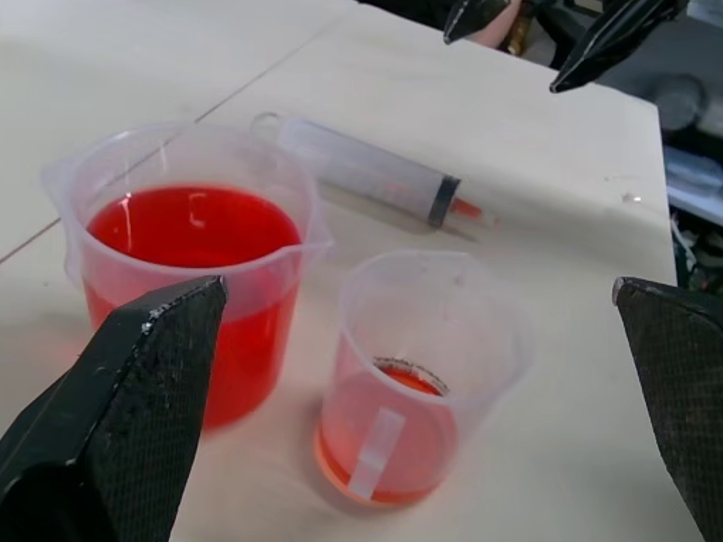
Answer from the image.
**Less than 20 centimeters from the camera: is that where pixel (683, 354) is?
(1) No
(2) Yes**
2

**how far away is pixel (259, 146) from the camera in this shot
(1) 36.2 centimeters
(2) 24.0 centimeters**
2

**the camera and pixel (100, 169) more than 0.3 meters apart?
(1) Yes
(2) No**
2

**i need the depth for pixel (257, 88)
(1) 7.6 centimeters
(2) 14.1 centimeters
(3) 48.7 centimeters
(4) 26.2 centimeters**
3

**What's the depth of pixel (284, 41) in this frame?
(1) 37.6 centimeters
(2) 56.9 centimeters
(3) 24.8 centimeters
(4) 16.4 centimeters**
2

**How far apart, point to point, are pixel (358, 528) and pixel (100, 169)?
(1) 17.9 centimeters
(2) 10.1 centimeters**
1

